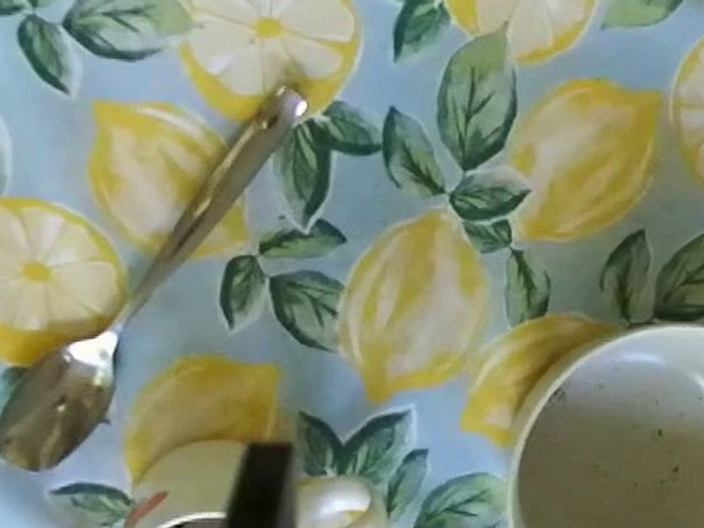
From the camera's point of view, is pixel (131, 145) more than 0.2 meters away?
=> Yes.
